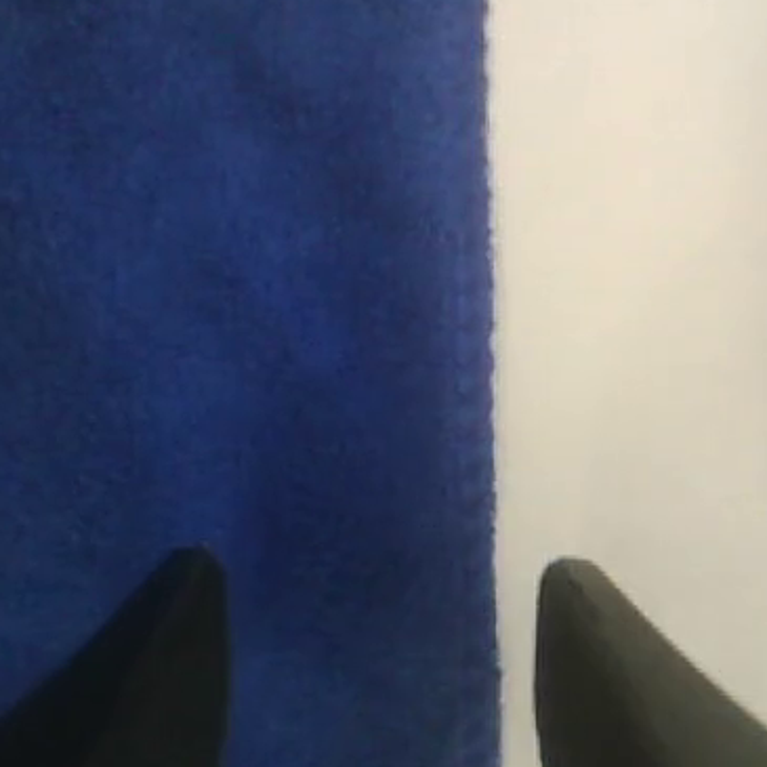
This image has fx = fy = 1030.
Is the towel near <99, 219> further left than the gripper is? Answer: yep
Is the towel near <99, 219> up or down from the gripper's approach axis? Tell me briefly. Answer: Shift up.
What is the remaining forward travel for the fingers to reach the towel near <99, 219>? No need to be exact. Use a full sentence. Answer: For the fingertips to be even with the towel near <99, 219>, the arm must advance 2 cm.
